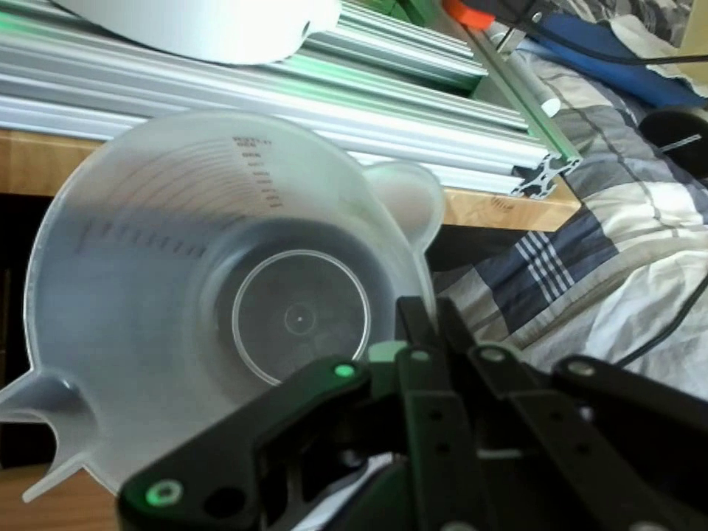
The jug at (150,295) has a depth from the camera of 204 millimetres.
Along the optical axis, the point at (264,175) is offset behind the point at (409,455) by 95 millimetres.
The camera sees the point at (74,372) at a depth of 184 millimetres.
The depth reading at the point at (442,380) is 119 millimetres.
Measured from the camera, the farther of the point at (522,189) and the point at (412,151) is the point at (522,189).
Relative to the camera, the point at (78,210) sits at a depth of 164 millimetres.
